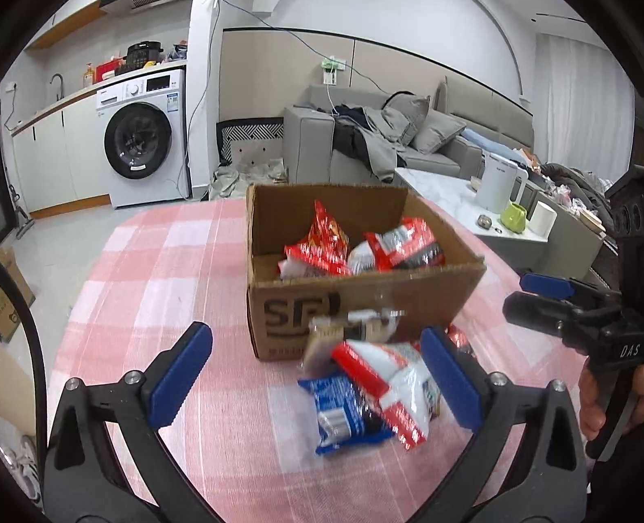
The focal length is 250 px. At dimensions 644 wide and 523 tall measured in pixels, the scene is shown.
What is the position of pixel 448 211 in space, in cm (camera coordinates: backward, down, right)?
(-77.8, -16.9, 44.0)

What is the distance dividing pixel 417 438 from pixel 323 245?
0.194 m

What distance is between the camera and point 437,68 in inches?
65.77

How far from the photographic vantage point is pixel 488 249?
0.427 meters

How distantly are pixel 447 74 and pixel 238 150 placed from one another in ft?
7.029

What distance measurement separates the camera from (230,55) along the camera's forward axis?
132.7 cm

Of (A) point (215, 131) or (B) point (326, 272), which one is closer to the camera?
(B) point (326, 272)

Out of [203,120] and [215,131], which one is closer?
[203,120]

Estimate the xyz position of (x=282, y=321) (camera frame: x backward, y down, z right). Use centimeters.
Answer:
(-17.6, 4.3, -2.8)

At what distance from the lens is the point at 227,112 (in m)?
1.630

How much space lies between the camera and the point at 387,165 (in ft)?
4.337

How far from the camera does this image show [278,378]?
206 mm

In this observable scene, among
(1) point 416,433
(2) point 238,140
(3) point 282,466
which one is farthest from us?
(2) point 238,140

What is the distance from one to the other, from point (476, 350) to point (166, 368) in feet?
0.971

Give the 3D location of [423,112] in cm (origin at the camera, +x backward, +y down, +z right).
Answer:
(-145.0, -104.6, 72.9)

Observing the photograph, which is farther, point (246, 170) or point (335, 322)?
point (246, 170)

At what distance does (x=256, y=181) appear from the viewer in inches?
67.16

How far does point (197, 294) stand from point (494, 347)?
1.206 feet

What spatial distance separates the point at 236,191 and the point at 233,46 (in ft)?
3.947

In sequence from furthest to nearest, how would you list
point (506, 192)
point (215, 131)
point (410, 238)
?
1. point (215, 131)
2. point (506, 192)
3. point (410, 238)

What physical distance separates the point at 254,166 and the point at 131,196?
3.333 feet

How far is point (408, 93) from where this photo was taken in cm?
158.5

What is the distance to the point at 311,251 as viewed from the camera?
195mm
